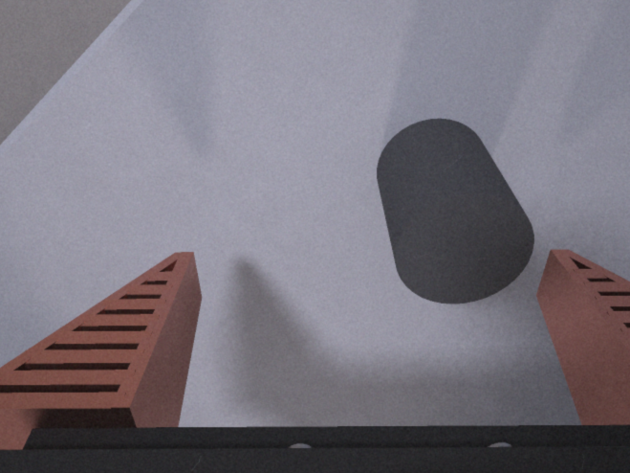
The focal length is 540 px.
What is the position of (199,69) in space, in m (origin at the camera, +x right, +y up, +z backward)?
(-0.030, 0.043, -0.139)

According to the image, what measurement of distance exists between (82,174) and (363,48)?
8.7 cm

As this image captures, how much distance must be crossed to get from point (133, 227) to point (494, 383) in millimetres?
147

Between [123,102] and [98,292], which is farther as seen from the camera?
[98,292]

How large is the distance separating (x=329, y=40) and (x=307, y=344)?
0.11 m

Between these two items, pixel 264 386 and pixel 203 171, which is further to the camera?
pixel 264 386

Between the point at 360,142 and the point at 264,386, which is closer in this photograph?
the point at 360,142

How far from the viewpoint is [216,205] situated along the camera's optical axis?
0.16m

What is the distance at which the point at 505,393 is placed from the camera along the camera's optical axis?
21.6 cm

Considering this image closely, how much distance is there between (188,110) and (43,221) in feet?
0.20

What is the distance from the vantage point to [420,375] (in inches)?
8.24

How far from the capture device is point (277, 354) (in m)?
0.20

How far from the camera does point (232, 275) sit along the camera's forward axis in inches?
7.04

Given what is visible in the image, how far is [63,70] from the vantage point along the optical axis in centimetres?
74.3

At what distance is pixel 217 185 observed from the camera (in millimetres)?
159

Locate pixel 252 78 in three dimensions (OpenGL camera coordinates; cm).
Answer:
(-1.6, 4.1, -14.1)

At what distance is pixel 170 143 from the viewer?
151 millimetres

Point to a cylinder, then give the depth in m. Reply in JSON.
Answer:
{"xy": [450, 213], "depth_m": 0.119}
